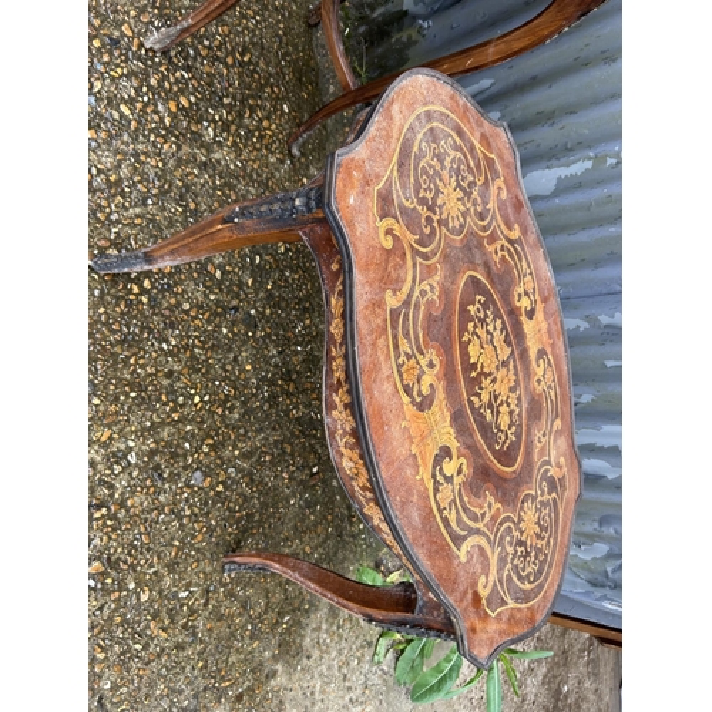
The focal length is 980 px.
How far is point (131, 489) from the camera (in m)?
1.756
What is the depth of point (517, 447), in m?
1.559
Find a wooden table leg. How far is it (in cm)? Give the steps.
Pixel: (227, 231)
Opposite edges: (98, 271), (321, 202)
Size in the image = sqrt((321 - 98)^2 + (271 - 202)^2) = 233 px
Real size: about 34.0 cm
Depth = focal length * real size / size in the image = 980 * 34.0 / 233 = 143.0 cm
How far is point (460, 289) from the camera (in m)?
1.474
